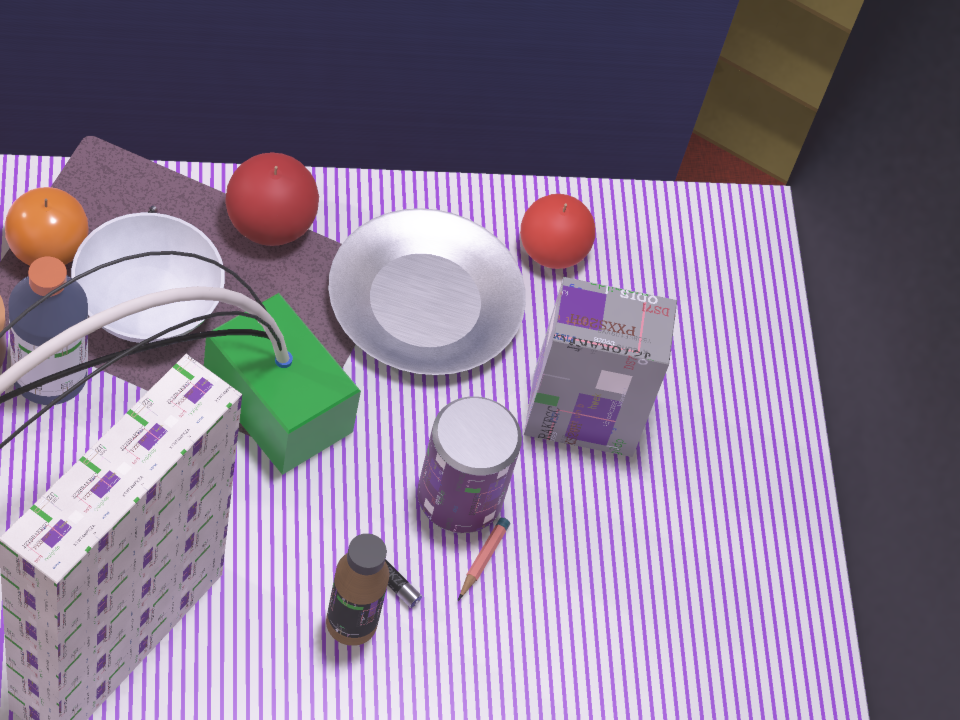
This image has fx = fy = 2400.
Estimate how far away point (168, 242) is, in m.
2.113
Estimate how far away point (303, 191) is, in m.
2.106
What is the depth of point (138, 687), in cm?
191.3
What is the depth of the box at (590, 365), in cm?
203.8
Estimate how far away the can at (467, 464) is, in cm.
193.6
